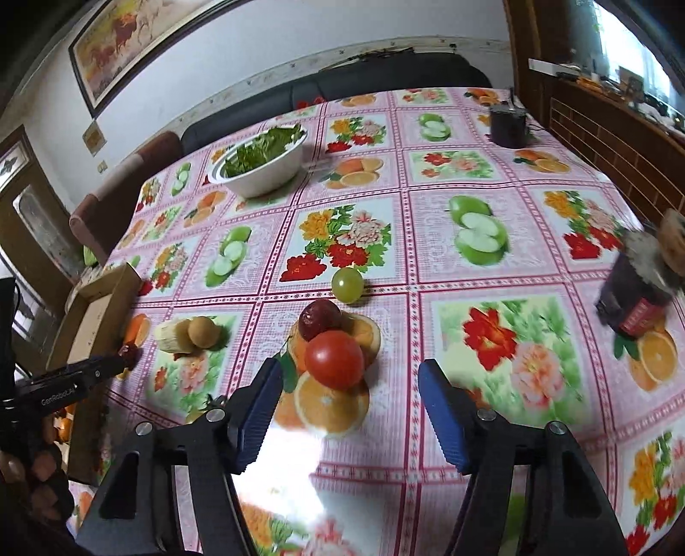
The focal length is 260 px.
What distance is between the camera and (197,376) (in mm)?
178

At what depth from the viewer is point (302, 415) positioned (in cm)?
14.4

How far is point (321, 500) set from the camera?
10.9 centimetres

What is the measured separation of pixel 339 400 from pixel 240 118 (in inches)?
61.99

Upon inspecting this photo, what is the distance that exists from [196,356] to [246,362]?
56mm

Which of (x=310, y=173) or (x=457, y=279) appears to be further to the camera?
(x=310, y=173)

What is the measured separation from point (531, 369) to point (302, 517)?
15.5 centimetres

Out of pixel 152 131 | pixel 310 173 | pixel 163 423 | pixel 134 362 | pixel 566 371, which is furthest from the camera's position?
pixel 152 131

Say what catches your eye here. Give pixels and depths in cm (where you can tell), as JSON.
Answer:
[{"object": "dark jar", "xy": [633, 299]}, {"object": "black cup", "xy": [507, 124], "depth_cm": 25.1}, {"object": "green grape", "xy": [347, 285], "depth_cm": 17.6}, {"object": "red tomato", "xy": [334, 359], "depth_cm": 13.5}, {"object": "brown longan", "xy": [203, 330], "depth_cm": 18.0}, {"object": "dark plum", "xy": [320, 318], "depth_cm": 15.6}]

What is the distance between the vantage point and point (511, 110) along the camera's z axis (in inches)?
9.38

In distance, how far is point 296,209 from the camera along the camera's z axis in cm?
27.7

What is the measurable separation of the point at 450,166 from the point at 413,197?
80 mm

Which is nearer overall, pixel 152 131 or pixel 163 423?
pixel 163 423

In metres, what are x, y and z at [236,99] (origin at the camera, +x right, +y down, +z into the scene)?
(-0.726, -1.247, 1.229)

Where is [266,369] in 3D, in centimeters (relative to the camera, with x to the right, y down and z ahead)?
(-3.4, 3.1, 10.1)

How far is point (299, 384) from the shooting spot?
15.8 cm

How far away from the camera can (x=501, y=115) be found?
0.807 feet

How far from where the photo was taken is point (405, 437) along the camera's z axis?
4.85 inches
